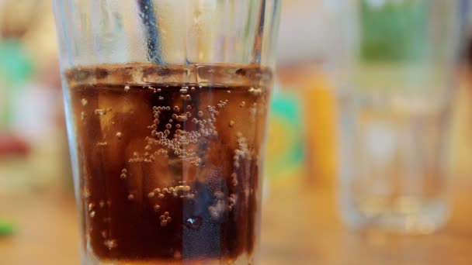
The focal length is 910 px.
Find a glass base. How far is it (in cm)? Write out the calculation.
Position in the image: (397, 215)
Endpoints: (341, 215), (448, 215)
Apparent size = 448 − 341 = 107 px
Real size ≈ 6.0 cm
Distance = focal length × real size ÷ apparent size = 910 × 6.0 ÷ 107 = 51.0 cm
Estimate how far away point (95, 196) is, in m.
0.372
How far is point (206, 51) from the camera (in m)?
0.365
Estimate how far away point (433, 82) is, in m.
0.510
